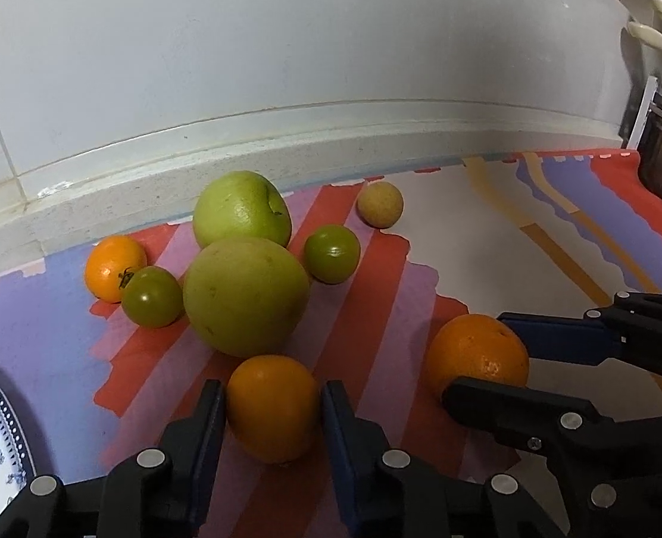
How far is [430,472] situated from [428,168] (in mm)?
238

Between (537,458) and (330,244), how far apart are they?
0.458 feet

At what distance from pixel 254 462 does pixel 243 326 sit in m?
0.051

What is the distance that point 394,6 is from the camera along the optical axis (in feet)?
0.620

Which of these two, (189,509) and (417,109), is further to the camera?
(417,109)

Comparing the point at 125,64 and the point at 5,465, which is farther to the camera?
the point at 125,64

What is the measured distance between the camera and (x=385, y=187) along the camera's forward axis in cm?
21.7

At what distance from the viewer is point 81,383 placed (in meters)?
0.128

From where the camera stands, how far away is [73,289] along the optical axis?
6.42 inches

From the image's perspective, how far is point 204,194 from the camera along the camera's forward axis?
166 millimetres

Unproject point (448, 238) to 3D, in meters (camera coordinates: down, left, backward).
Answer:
(-0.020, -0.075, -0.225)

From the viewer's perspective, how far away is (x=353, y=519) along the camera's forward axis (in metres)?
0.067

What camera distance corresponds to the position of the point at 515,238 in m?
0.235

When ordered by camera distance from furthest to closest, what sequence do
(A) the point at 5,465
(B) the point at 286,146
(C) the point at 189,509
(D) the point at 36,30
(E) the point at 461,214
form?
(E) the point at 461,214, (B) the point at 286,146, (D) the point at 36,30, (A) the point at 5,465, (C) the point at 189,509

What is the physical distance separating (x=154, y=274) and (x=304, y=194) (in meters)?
0.110

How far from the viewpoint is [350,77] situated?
213mm

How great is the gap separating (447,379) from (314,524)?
7.0 centimetres

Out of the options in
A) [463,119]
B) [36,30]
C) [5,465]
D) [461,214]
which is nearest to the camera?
[5,465]

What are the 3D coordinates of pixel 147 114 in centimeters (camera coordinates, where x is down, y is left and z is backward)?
(-8.8, 9.7, -17.0)

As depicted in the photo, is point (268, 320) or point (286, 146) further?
point (286, 146)

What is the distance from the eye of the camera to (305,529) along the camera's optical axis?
0.333 ft

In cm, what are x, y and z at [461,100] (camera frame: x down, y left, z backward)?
(-13.8, -11.0, -26.5)

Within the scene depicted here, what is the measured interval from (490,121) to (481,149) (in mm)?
29
